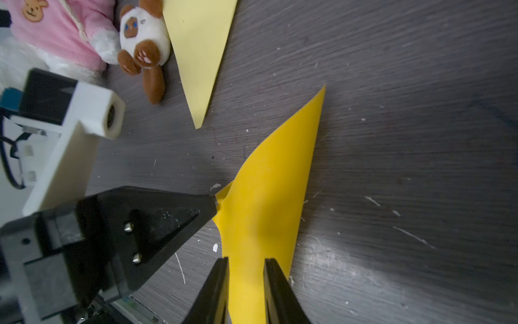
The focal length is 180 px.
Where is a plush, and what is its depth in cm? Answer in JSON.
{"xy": [144, 53], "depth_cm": 19.8}
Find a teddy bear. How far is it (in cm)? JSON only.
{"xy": [63, 41], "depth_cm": 26.4}
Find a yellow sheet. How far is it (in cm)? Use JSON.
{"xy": [259, 207], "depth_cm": 12.0}
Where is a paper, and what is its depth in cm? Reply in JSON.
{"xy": [198, 20], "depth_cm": 18.5}
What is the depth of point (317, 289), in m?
0.139
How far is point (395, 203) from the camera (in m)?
0.112
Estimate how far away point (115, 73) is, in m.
0.309
